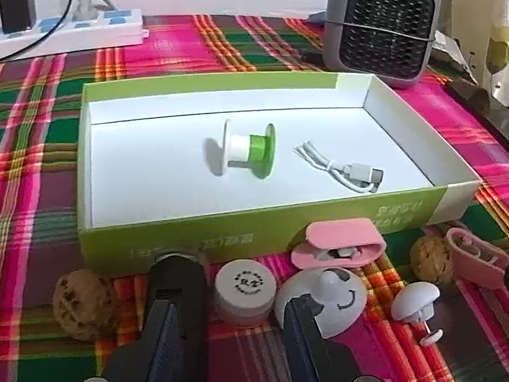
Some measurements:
A point one quarter of the way from the green-and-white spool toward the pink clip lies on which side of the green-and-white spool, right or left?
[A] right [B] left
Answer: A
In a per-half count of items, which half's total, right or left, does the grey fan heater not add to?
[A] left [B] right
Answer: A
To carry something from the green-and-white spool over to the white smiley disc, which direction in the camera image does the arm travel, right or left?
[A] right [B] left
Answer: A
Using the usual image convention with the origin at the top-left corner, which has a smaller row index: the grey fan heater or the pink clip?
[A] the grey fan heater [B] the pink clip
Answer: A
In the OpenGL convention, where the camera looks down the negative z axis, which object has the more negative z value, the black cylinder at (176, 286) or the white power strip?
[A] the white power strip [B] the black cylinder
Answer: A
If this photo were rotated 90 degrees clockwise, would the pink case at (338, 246) end up nearer the top or bottom?
[A] bottom [B] top
Answer: A
